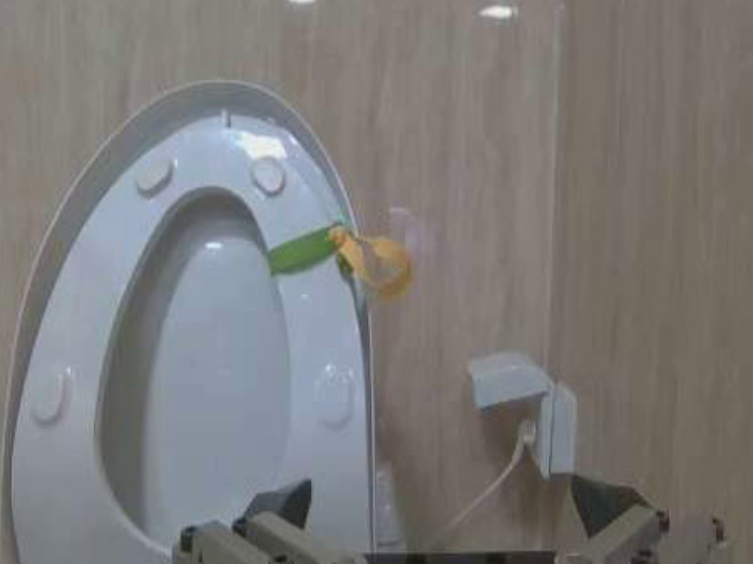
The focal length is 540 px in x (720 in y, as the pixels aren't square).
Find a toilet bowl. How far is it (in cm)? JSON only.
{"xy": [186, 379], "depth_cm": 65.5}
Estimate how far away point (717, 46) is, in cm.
50.1
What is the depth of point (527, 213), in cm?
98.3
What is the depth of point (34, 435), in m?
0.57
